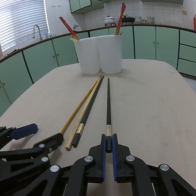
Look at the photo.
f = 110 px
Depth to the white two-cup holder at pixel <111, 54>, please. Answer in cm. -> Approximately 31.0 cm.
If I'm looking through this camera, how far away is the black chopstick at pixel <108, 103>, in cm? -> Approximately 20.2 cm.
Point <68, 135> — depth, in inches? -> Approximately 6.4 in.
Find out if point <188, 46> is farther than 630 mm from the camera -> Yes.
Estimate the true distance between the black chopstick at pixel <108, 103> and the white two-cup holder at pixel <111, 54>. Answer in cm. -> Approximately 17.8 cm.
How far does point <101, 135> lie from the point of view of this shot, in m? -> Approximately 0.151 m.
